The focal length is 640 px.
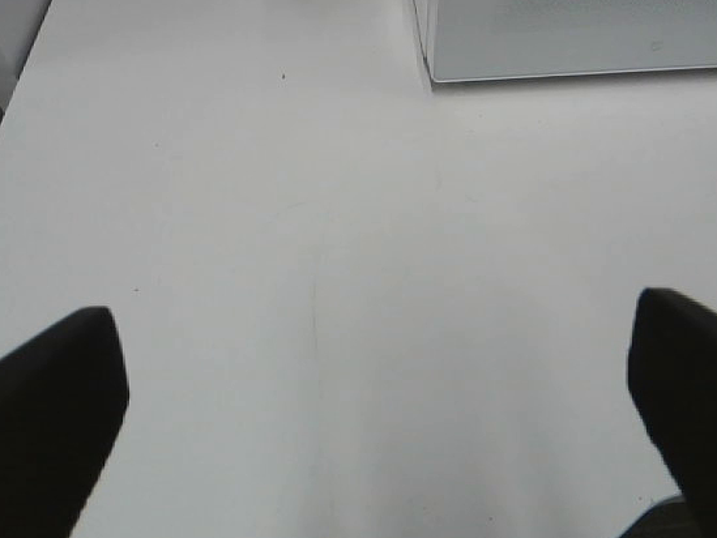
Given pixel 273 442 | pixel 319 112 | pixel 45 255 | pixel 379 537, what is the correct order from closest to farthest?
pixel 379 537 < pixel 273 442 < pixel 45 255 < pixel 319 112

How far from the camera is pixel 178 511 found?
13.70 inches

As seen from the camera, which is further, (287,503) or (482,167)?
(482,167)

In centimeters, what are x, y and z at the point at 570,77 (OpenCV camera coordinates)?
(17.8, -16.1, 53.0)

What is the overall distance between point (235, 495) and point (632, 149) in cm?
36.7

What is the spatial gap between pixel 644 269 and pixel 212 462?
29.1cm

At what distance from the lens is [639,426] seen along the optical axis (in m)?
0.36

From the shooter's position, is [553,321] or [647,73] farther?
[647,73]

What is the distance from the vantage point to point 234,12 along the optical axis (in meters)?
0.60

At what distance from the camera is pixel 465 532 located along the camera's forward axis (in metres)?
0.34

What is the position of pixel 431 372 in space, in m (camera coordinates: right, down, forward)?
(0.043, 0.061, 0.385)

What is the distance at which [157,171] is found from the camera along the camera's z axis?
0.49 m

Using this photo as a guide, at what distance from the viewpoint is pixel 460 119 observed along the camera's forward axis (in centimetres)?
50.7

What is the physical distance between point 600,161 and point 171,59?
1.218ft

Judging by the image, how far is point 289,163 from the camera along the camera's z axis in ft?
1.60

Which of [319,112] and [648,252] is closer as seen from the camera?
[648,252]

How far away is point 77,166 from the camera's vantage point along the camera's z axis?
493 mm

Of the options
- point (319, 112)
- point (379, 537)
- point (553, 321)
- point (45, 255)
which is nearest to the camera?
point (379, 537)

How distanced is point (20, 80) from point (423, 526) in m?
0.49

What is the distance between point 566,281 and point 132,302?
0.917ft

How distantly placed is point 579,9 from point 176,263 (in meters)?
0.34

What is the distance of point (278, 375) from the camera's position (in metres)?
0.39

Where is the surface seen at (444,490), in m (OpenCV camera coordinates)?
(0.045, 0.116, 0.347)
